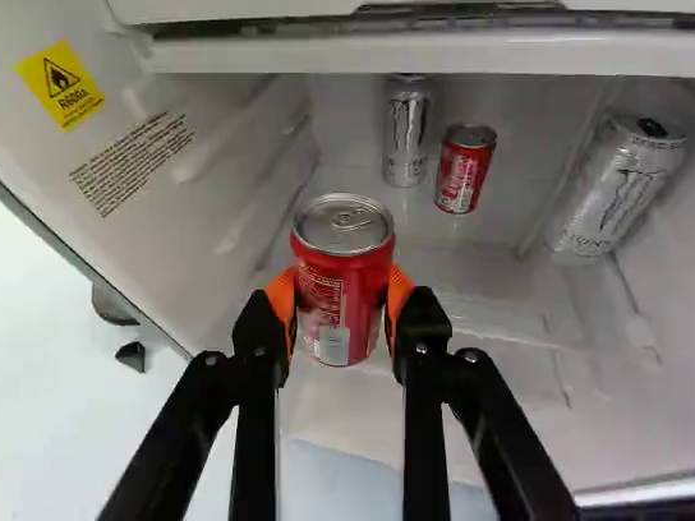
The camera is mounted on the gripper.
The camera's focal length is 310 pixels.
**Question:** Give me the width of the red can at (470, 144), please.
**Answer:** I'd estimate 5.3 cm.

